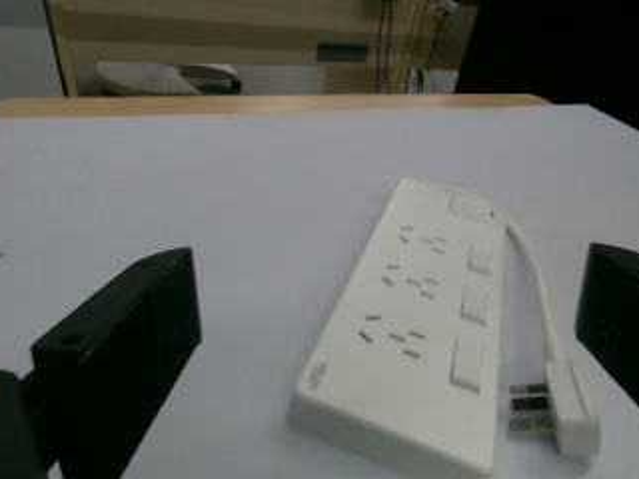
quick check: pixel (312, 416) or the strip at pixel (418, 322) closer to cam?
Looks like pixel (312, 416).

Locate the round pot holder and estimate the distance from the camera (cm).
I can't spot any round pot holder.

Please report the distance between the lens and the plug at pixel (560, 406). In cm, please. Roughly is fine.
Its depth is about 19 cm.

